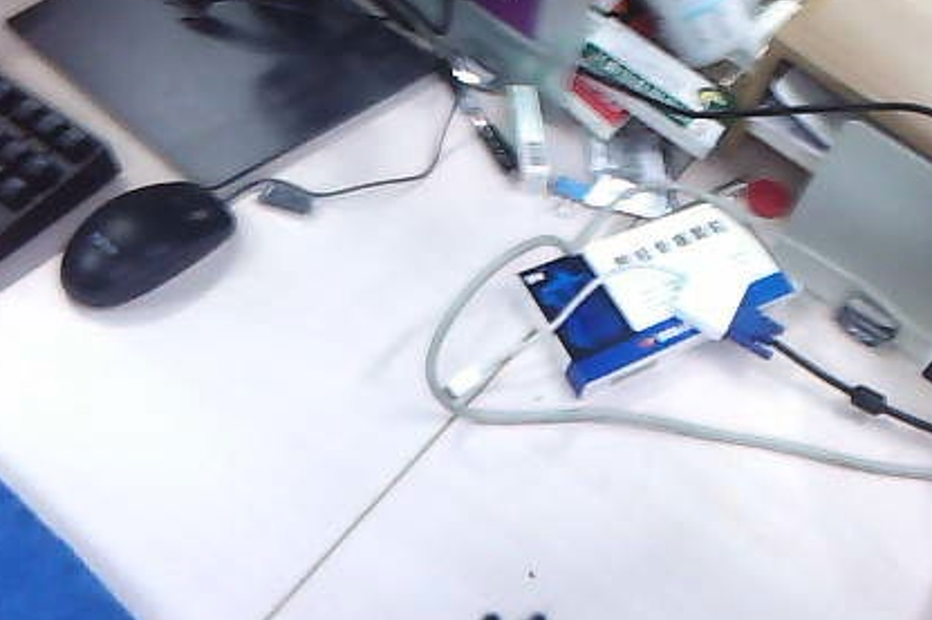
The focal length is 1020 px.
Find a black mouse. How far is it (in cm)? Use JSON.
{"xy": [157, 229], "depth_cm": 65.1}
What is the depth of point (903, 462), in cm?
71.2
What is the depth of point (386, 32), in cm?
84.1
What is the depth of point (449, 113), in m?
0.817
